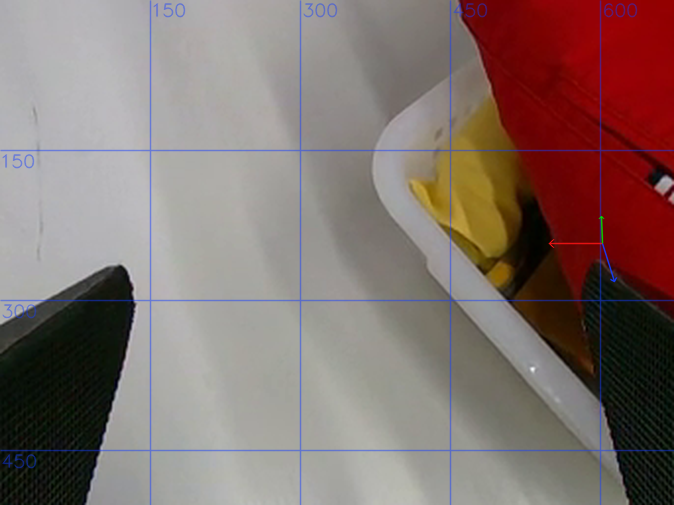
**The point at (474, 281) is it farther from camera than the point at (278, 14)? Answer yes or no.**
No

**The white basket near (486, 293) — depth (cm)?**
The white basket near (486, 293) lies at roughly 32.3 centimeters from the camera.

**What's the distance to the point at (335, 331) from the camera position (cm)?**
The camera is separated from the point at (335, 331) by 41.9 centimeters.

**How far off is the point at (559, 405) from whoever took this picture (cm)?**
In this image, the depth of the point at (559, 405) is roughly 30.9 centimeters.

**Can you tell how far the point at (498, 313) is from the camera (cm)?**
The estimated depth of the point at (498, 313) from the camera is 32.1 centimeters.

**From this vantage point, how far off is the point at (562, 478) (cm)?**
Relative to the camera, the point at (562, 478) sits at a depth of 40.2 centimeters.

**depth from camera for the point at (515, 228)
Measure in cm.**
Along the camera's viewing axis, the point at (515, 228) is 34.7 centimeters out.

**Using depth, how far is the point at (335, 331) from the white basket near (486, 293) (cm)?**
Straight-line distance, the point at (335, 331) to the white basket near (486, 293): 11.8 centimeters.

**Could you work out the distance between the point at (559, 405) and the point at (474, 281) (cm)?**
The estimated distance from the point at (474, 281) to the point at (559, 405) is 6.0 centimeters.

